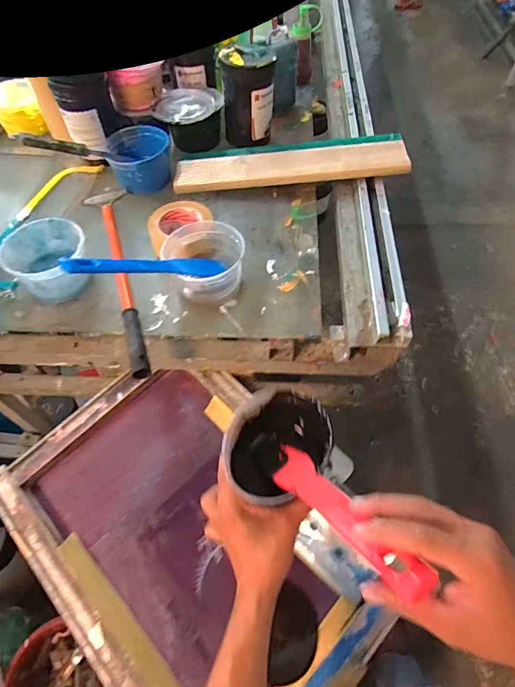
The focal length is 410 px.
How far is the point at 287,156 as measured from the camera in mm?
813

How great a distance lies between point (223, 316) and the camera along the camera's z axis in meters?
0.659

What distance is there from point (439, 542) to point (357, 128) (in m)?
0.874

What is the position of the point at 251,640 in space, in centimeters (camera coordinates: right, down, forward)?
(-0.6, 27.3, 37.5)

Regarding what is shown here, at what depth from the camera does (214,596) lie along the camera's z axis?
57.3 centimetres

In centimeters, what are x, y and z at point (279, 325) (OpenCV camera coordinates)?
(3.6, -2.8, 65.2)

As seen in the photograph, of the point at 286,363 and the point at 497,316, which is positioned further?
the point at 497,316

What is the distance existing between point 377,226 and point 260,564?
1.898ft

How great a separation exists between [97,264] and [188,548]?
0.427 meters

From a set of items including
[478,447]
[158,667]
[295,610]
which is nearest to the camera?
[158,667]

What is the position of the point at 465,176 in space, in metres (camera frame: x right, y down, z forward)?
(1.024, -0.824, 2.016)

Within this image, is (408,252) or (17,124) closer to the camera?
(17,124)

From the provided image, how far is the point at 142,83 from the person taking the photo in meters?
0.834

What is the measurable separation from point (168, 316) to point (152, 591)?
40.7cm

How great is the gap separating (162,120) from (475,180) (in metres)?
1.786

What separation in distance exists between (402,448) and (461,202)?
131.8 centimetres

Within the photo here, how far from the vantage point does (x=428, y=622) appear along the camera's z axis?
285 mm

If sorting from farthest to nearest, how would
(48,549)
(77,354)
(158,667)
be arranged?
(77,354)
(48,549)
(158,667)

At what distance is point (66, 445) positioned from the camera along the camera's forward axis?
2.188 ft

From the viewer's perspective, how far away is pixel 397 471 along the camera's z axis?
140.2 centimetres

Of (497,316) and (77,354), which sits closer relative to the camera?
(77,354)

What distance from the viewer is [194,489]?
0.645m

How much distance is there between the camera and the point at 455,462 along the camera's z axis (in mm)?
1435
